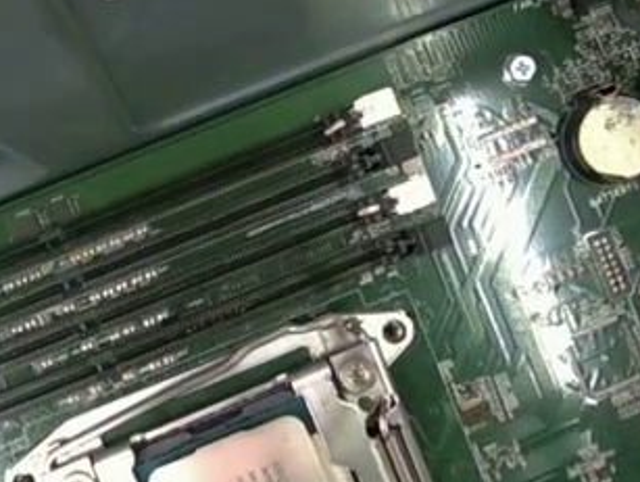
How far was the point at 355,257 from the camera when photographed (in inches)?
7.73

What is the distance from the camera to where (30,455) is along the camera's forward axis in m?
0.187

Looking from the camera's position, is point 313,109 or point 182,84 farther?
point 313,109

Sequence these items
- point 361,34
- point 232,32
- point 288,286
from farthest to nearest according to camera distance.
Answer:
point 288,286 > point 361,34 > point 232,32

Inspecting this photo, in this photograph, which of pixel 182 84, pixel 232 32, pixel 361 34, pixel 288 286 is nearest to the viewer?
pixel 232 32

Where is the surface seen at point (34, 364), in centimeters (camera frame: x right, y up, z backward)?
(-6.7, -2.9, -18.7)

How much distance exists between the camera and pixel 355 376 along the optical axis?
193 mm

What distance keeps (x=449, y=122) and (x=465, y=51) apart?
0.018 m

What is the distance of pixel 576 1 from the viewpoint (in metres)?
0.208

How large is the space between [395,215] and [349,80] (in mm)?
35

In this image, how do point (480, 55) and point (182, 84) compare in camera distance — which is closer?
point (182, 84)

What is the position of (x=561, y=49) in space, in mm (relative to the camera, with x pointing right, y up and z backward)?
(58, 46, -207)

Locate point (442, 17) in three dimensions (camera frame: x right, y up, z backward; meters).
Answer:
(0.028, 0.052, -0.196)

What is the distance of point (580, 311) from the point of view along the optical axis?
20.7 cm

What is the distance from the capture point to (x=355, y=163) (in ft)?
0.630

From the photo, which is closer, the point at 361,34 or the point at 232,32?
the point at 232,32

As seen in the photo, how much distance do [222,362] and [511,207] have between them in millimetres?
79

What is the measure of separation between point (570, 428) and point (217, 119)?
0.112 metres

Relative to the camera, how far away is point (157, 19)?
10.8 cm

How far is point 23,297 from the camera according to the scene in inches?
7.33

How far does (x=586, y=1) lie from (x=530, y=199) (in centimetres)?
5.0

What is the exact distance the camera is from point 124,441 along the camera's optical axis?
0.188 metres

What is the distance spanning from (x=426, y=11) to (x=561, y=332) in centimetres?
8.4
